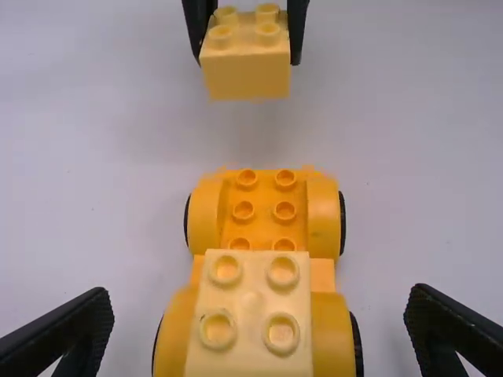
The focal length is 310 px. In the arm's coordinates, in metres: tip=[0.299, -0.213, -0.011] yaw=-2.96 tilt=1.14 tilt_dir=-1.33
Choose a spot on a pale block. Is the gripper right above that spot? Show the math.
Pale block: pixel (252, 322)
Where the gripper would land: (259, 302)
Error right in the picture ≈ 0.000 m
Error up in the picture ≈ -0.008 m
Picture right, in the arm's axes = (cos(yaw), sin(yaw)) = (cos(-2.96), sin(-2.96)) = (-0.984, -0.181)
Picture up, in the arm's axes = (-sin(yaw), cos(yaw)) = (0.181, -0.984)
Move = error right · picture right + error up · picture up = 0.000 · (-0.984, -0.181) + (-0.008) · (0.181, -0.984) = (-0.001, 0.008) m
New position = tip + move = (0.299, -0.213) + (-0.001, 0.008) = (0.298, -0.205) m
Distance to move = √((-0.001)² + 0.008²) = 0.008 m
Lined up (within 0.02 m)? 0.008 < 0.02, so yes
